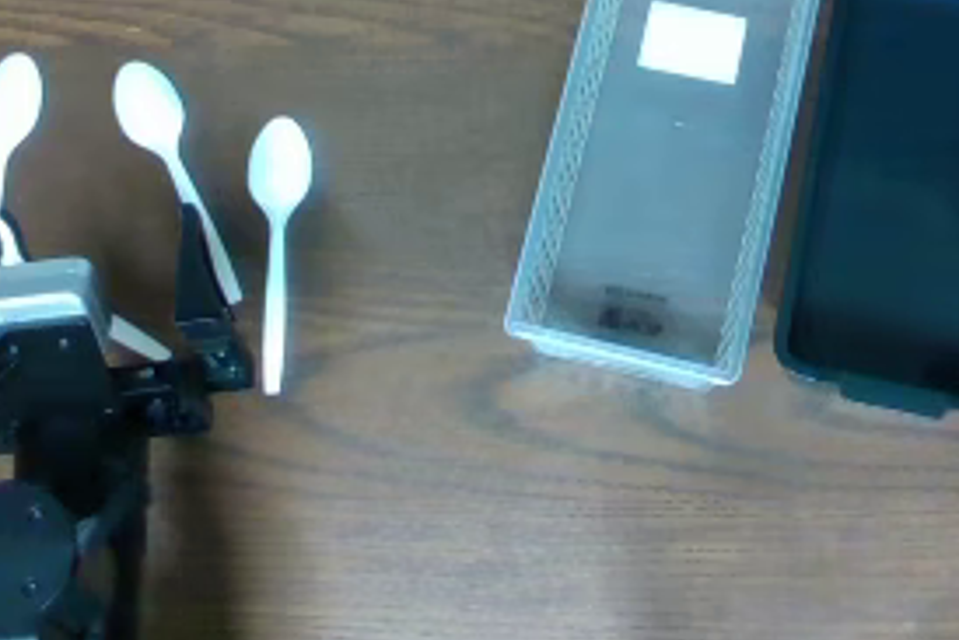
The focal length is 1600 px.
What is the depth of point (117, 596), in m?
0.66
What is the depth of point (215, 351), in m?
0.71
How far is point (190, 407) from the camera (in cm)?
70.7
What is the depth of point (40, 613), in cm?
58.0
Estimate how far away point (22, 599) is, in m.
0.58
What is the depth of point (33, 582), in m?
0.58
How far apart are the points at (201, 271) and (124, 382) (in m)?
0.06
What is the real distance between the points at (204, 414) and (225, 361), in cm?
3.2
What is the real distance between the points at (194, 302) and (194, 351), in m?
0.02
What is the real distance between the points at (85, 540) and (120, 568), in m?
0.06
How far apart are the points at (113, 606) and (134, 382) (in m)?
0.09
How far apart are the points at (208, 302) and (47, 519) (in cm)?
13.7
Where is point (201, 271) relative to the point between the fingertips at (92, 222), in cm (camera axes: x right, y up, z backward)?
6.0, -2.0, 3.7
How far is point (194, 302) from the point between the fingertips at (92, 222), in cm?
8.6
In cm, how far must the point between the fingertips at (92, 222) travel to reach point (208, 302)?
9.1
